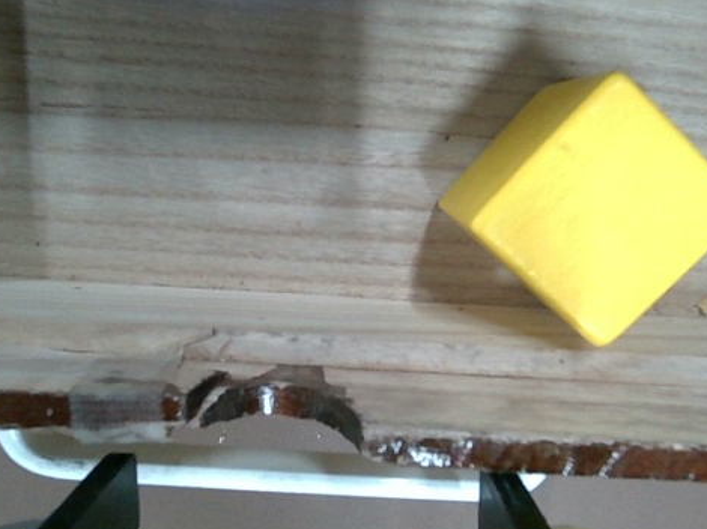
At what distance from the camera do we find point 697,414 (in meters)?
0.146

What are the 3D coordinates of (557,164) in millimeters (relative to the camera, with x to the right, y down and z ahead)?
(50, -25, 144)

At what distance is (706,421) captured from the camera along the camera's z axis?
0.471 feet

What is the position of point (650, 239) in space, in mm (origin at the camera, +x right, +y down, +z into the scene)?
(75, -6, 147)

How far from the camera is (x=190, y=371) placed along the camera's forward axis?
14.5 cm

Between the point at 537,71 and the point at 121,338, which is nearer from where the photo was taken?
the point at 121,338

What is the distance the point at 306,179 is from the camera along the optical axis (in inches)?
7.52

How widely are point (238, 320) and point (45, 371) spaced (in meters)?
0.054

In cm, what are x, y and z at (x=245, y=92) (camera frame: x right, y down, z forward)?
(-3.4, -5.5, 18.6)

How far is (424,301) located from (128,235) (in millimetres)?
102

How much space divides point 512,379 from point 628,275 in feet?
0.131

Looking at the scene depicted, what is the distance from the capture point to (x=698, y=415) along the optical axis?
0.477ft

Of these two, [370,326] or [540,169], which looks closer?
[540,169]

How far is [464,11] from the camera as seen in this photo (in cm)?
18.1

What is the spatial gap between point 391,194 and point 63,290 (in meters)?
0.111

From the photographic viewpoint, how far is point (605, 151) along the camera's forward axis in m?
0.143

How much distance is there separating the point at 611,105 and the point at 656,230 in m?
0.033

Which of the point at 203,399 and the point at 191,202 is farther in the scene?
the point at 191,202

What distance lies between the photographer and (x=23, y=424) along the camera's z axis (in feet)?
0.432

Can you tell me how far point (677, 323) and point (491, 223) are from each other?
0.307ft

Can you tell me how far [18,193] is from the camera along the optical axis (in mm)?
189
